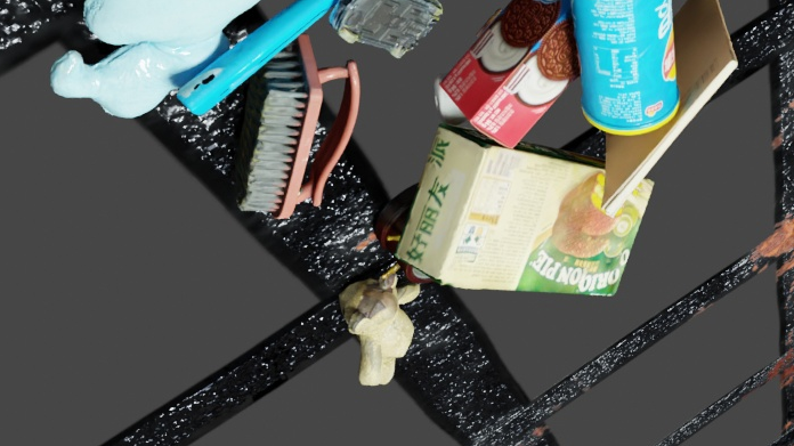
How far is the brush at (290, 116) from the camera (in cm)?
72.3
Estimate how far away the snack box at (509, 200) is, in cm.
88.0
